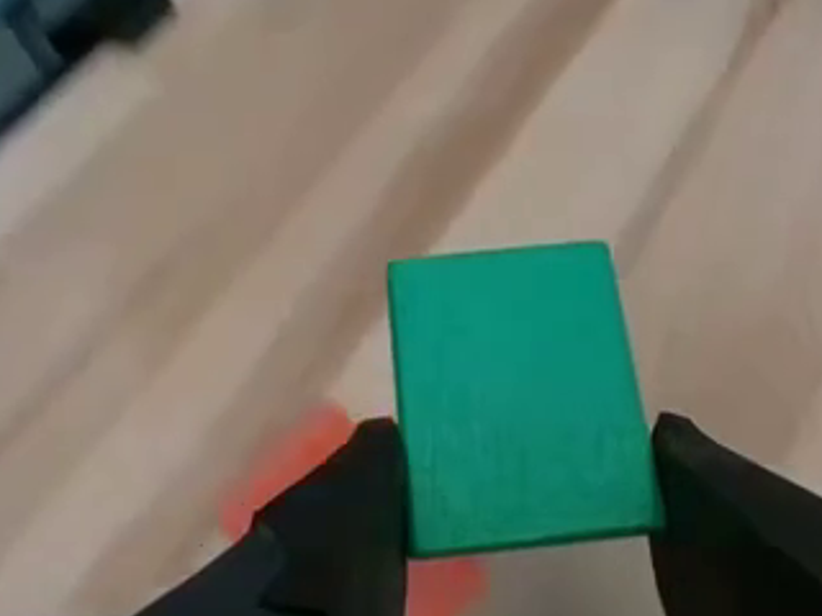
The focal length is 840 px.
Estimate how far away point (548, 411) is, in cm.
10.0
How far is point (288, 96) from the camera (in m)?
0.27
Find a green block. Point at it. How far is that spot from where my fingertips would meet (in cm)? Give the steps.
Where the fingertips would meet: at (537, 458), depth ≈ 10.9 cm
Green block: at (520, 409), depth ≈ 10.0 cm
Forward = object depth - fingertip depth = 10.0 - 10.9 = -0.9 cm
Right of the fingertips ≈ -0.3 cm
Down from the fingertips ≈ -0.7 cm
Distance = √(forward² + right² + down²) = √((-0.9)² + (-0.3)² + (-0.7)²) = 1.2 cm
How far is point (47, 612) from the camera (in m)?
0.17
